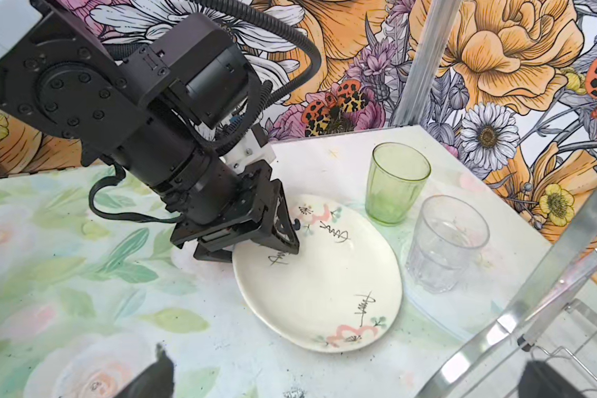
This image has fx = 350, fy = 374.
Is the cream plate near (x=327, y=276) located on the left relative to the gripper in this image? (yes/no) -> Yes.
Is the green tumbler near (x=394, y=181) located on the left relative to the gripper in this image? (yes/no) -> No.
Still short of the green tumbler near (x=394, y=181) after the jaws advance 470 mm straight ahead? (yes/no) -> No.
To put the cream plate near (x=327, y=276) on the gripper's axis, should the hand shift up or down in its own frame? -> Down.
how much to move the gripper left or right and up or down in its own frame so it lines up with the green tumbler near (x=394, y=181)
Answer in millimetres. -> Right 67 mm, down 121 mm.
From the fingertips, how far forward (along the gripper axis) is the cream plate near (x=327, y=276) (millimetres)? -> 268 mm.
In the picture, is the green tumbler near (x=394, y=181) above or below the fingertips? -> Above.
